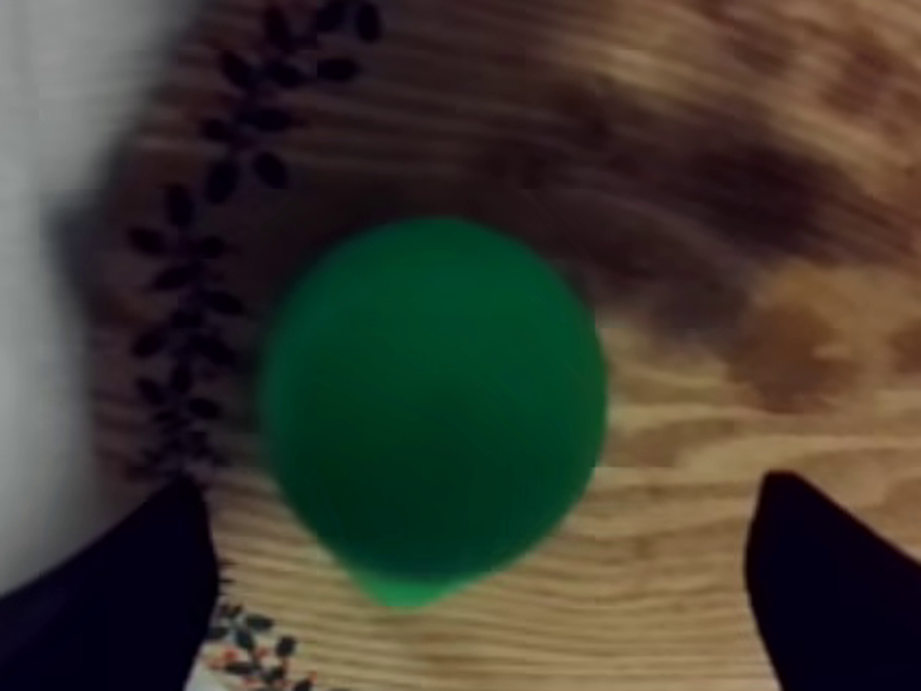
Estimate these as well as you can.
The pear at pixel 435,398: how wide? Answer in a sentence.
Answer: From the image, the width of the pear at pixel 435,398 is estimated at 6.0 centimetres.
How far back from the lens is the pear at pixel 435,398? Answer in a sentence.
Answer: Along the camera's viewing axis, the pear at pixel 435,398 is 12.9 centimetres out.
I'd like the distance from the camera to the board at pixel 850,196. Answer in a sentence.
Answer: The camera sees the board at pixel 850,196 at a depth of 18.1 centimetres.
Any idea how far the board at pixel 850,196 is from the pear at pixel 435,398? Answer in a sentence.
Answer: The 3D distance between the board at pixel 850,196 and the pear at pixel 435,398 comes to 11.1 centimetres.
